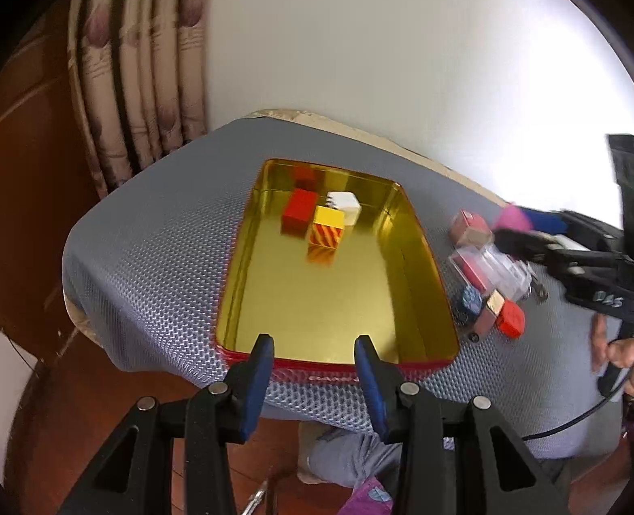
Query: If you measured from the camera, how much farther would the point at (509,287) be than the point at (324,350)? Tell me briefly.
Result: About 6.5 centimetres further away.
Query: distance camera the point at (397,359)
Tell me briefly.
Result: 20.8 centimetres or so.
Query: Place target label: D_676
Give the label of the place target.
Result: The place target label is D_676.
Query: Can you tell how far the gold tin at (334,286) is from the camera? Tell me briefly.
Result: I'd estimate 25.0 centimetres.
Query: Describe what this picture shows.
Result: A black gripper reaches toward a table with a grey textured cover, where a shiny gold tray holds a few small blocks, with more small items to its right near another black gripper and a person's hand.
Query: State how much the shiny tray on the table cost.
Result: Can't tell from the photo.
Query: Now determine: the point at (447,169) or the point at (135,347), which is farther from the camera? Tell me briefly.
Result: The point at (447,169) is the more distant one.
